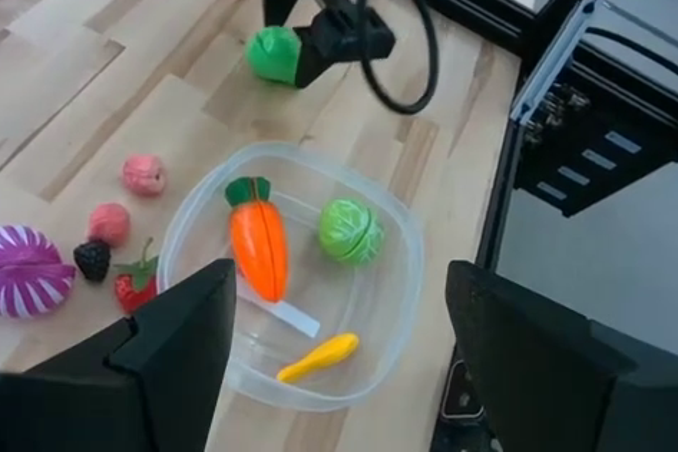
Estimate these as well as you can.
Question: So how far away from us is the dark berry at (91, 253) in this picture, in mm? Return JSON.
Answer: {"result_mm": 304}

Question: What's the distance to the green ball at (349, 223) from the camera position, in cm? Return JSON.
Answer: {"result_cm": 33.9}

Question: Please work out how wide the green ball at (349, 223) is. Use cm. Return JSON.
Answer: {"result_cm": 4.7}

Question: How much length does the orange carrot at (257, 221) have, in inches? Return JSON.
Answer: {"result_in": 3.4}

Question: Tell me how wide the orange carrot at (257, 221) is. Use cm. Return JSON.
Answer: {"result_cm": 3.6}

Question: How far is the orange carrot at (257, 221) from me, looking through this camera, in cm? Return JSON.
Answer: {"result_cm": 32.3}

